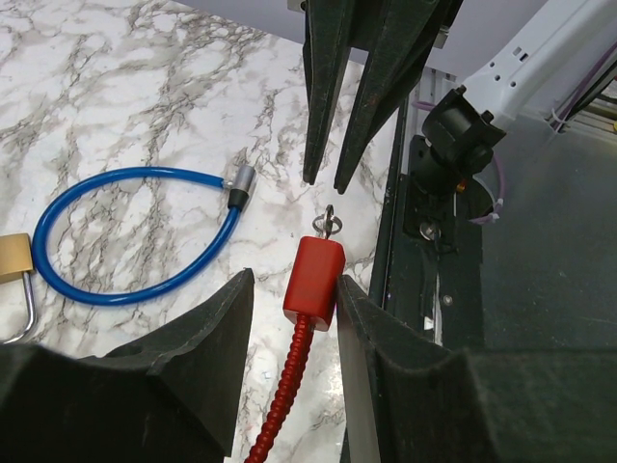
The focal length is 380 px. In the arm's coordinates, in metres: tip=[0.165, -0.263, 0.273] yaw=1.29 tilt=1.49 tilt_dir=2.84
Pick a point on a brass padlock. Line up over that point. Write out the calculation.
Brass padlock: pixel (15, 256)
Going straight down, the gripper lands at: (294, 283)
Error right in the image ≈ -0.247 m
Error up in the image ≈ 0.129 m
Image right, in the arm's axes = (cos(yaw), sin(yaw)) = (cos(1.29), sin(1.29)) = (0.277, 0.961)
Image up, in the arm's axes = (-sin(yaw), cos(yaw)) = (-0.961, 0.277)
Move = error right · image right + error up · image up = -0.247 · (0.277, 0.961) + 0.129 · (-0.961, 0.277) = (-0.192, -0.202) m
New position = tip + move = (0.165, -0.263) + (-0.192, -0.202) = (-0.027, -0.465) m
Distance to move = √((-0.192)² + (-0.202)²) = 0.279 m
Lined up before the move (within 0.02 m)? 0.279 ≥ 0.02, so no
